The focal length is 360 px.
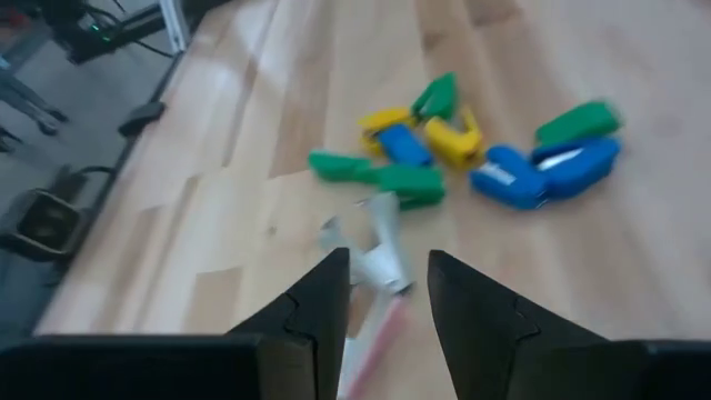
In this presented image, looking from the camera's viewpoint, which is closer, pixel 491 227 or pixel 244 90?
pixel 491 227

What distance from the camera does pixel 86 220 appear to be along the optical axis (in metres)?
0.325

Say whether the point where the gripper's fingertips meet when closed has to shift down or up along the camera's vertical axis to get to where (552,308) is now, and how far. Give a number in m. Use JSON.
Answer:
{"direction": "down", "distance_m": 0.030}

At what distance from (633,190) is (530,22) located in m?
0.168

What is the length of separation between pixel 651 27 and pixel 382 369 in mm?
273

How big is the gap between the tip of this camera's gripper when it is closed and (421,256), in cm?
9.5

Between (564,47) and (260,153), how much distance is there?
0.244 m

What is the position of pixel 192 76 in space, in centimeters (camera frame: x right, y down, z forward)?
(-20.3, -15.5, 44.6)

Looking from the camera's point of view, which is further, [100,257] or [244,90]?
[244,90]

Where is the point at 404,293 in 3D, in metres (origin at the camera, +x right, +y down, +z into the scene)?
(0.026, 0.049, 0.190)

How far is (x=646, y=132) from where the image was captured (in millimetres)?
194

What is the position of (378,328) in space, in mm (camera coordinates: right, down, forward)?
(11, 65, 184)

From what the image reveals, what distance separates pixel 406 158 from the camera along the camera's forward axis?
22.3 centimetres

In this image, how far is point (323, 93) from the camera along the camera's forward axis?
324 millimetres

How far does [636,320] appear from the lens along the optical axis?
0.487ft

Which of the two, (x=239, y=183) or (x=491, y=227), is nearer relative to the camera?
(x=491, y=227)

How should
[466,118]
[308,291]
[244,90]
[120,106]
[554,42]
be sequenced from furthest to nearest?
[120,106]
[244,90]
[554,42]
[466,118]
[308,291]

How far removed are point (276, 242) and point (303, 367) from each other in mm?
193

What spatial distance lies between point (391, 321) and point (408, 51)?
0.770 ft

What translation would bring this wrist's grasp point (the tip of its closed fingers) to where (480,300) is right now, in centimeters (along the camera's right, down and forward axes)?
(1.4, 0.1, -3.8)

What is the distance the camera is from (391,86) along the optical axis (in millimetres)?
296

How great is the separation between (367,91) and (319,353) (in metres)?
0.268

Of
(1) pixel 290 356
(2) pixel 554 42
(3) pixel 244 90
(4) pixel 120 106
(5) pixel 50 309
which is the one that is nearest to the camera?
(1) pixel 290 356

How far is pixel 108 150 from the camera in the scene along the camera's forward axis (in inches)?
16.17

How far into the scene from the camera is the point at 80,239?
1.032 feet

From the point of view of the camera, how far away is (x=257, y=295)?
22.3cm

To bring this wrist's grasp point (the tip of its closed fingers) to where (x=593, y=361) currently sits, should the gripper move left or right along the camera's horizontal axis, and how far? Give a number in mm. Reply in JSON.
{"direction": "right", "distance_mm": 17}
